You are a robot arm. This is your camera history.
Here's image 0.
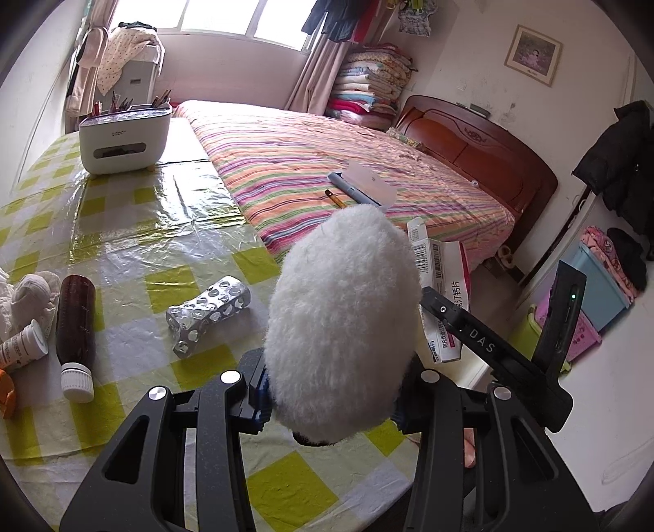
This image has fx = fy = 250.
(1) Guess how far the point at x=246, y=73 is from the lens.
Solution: 1.92 m
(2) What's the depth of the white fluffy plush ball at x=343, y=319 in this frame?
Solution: 0.07 m
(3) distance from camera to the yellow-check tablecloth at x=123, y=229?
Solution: 0.26 m
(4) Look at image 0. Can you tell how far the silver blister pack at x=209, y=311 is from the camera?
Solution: 0.21 m
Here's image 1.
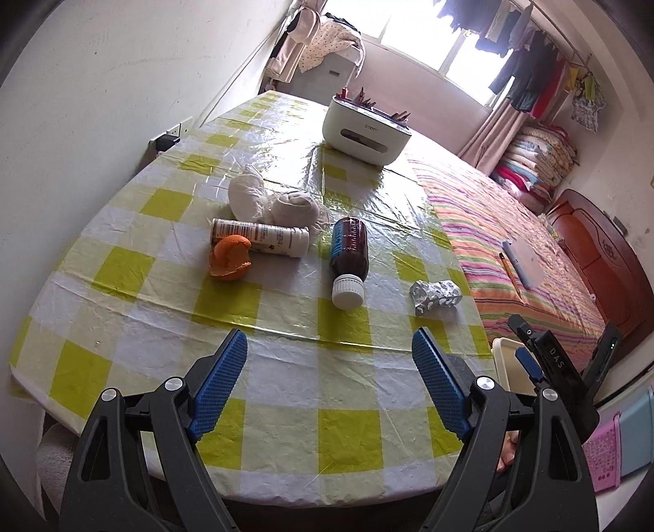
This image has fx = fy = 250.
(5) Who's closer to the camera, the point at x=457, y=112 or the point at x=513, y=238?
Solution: The point at x=513, y=238
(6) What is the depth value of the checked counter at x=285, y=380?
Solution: 0.19 m
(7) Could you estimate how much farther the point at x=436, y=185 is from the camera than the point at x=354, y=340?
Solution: 0.46 m
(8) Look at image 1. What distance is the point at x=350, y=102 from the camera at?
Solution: 0.52 m
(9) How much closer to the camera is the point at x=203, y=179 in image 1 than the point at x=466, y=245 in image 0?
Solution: 0.53 m
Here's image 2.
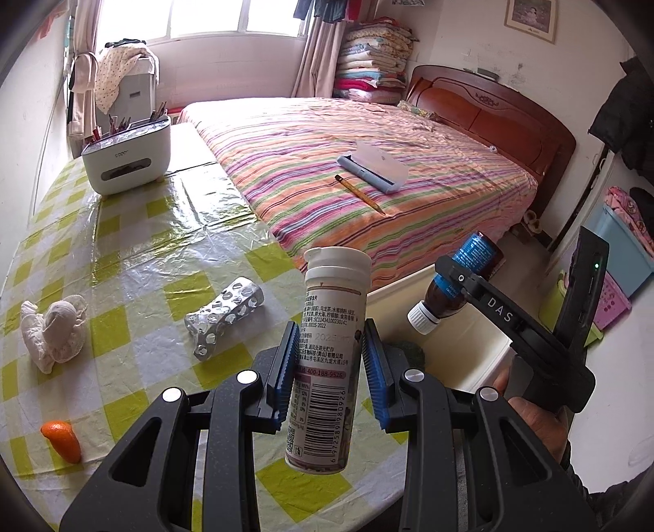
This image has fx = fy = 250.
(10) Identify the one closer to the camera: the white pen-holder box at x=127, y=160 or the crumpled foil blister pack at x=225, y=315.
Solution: The crumpled foil blister pack
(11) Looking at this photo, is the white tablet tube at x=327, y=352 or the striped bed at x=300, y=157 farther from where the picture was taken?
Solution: The striped bed
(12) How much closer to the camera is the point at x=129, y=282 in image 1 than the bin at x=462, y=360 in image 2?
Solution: 0.18 m
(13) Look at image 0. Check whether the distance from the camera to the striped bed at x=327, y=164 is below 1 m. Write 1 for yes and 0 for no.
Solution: 1
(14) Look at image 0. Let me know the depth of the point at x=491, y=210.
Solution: 1.26 m
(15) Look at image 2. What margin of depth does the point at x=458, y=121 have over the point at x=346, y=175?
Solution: 1.21 m
